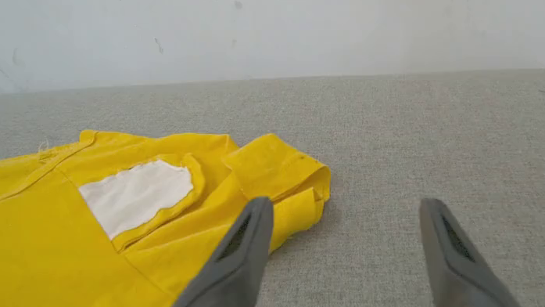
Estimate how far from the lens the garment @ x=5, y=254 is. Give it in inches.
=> 9.4
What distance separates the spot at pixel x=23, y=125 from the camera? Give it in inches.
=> 15.6
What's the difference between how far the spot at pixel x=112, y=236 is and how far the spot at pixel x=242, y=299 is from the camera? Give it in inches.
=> 5.9
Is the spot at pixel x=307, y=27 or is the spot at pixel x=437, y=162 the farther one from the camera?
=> spot at pixel x=307, y=27
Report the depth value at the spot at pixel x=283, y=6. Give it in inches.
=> 20.0
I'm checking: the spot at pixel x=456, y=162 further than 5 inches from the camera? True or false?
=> true
